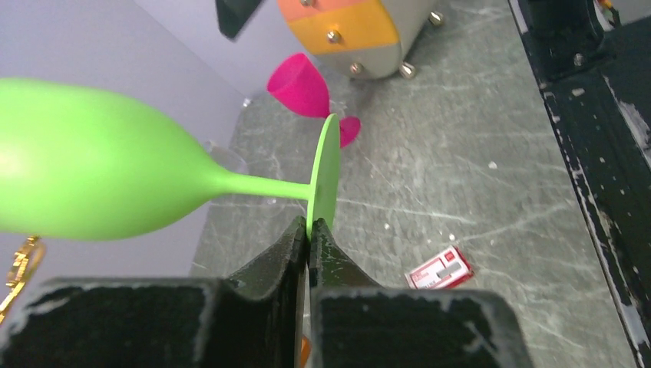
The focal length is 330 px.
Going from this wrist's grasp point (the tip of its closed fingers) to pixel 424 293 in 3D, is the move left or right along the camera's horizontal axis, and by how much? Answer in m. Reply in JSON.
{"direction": "right", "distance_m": 0.016}

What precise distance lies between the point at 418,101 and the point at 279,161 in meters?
0.32

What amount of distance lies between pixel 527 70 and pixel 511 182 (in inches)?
7.03

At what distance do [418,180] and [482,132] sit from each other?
0.352 ft

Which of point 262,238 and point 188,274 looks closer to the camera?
point 262,238

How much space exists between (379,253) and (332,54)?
38.1cm

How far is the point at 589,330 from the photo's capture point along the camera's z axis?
28.9 centimetres

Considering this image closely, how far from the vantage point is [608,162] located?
34.2cm

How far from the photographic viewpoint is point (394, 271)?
0.43 meters

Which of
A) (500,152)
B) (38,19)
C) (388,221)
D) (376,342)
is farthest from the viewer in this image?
(38,19)

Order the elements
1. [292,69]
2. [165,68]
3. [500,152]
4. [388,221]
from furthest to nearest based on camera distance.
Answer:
[165,68] > [292,69] > [388,221] > [500,152]

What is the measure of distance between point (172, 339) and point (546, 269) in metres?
0.39

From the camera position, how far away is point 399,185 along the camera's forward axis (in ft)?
1.62

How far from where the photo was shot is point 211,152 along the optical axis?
0.53 meters

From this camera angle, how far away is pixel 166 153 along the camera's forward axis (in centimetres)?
15.0

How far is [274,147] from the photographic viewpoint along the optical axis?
76.2cm

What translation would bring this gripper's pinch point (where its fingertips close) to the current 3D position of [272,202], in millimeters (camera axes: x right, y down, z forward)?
(-99, 16, 515)

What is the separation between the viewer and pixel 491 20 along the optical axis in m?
0.54

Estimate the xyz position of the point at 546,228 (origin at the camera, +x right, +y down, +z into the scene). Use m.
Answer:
(0.235, 0.045, 0.348)

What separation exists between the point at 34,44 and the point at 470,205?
0.79m

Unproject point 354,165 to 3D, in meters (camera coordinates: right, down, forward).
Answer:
(0.051, -0.035, 0.573)

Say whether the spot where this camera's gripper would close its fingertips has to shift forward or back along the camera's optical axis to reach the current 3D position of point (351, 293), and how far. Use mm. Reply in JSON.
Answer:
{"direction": "back", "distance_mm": 116}

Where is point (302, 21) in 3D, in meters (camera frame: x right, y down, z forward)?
(-0.040, -0.291, 0.580)

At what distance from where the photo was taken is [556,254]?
1.086 feet

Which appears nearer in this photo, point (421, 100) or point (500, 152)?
point (500, 152)

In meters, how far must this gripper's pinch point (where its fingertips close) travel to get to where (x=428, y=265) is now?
0.28
